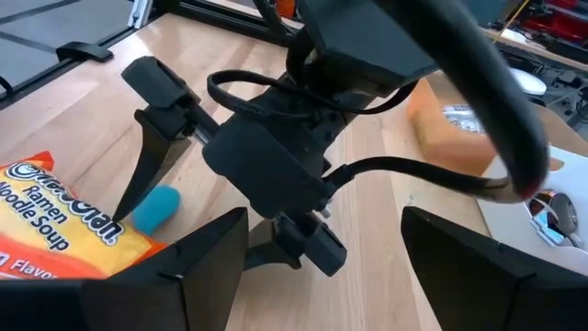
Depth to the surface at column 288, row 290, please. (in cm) 23.3
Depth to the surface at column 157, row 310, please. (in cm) 5.1
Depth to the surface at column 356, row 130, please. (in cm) 43.7
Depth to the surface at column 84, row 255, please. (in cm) 18.2
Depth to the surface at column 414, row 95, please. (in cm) 50.1
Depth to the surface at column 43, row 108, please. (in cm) 30.7
